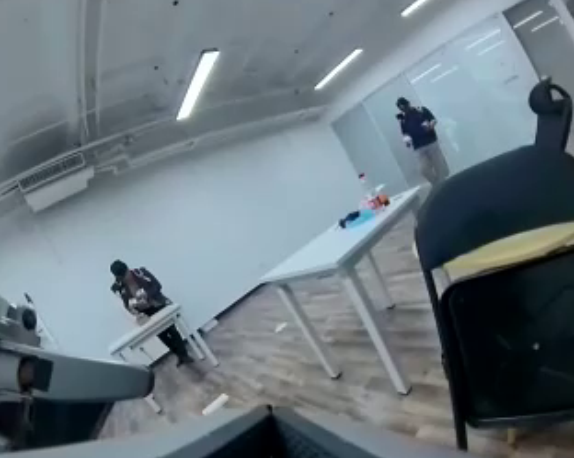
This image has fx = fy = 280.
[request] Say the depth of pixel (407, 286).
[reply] 214 cm
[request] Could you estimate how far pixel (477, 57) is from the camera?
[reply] 409 cm
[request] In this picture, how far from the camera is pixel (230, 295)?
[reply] 436 cm
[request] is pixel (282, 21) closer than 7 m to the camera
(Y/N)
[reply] Y
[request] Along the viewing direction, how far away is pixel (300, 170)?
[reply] 576 cm
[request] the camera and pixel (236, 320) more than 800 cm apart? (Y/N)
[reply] N
